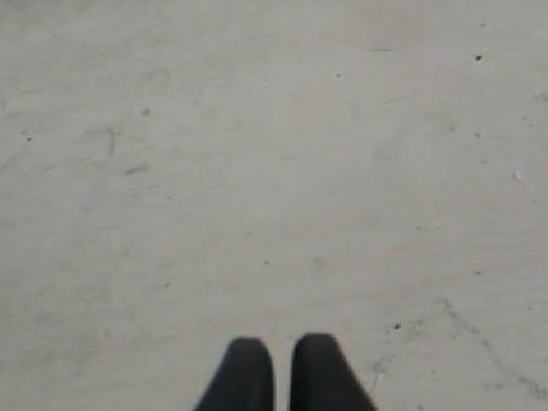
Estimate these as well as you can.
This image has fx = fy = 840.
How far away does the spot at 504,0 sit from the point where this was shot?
around 36.1 centimetres
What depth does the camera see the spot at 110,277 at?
around 32.8 centimetres
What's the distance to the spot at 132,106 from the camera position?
around 39.3 centimetres
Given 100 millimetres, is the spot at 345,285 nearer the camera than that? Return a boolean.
false
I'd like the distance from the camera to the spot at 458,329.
around 26.8 centimetres
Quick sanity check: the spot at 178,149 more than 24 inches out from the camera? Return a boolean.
false
